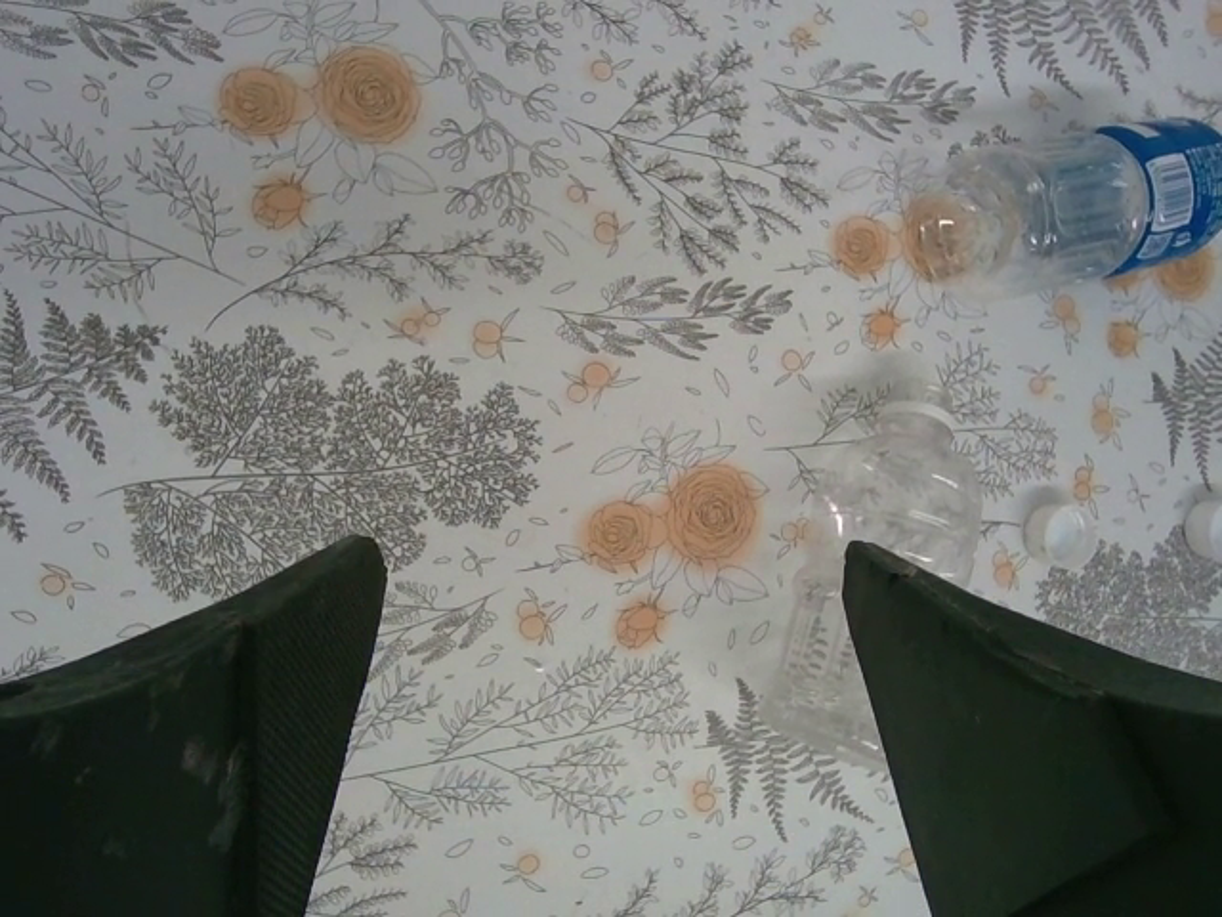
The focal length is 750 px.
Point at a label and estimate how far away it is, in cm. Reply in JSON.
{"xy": [1177, 151], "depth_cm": 31.0}
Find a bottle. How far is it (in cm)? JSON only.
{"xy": [1016, 220], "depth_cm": 34.2}
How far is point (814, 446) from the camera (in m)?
0.34
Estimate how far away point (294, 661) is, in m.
0.11
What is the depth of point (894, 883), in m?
0.34
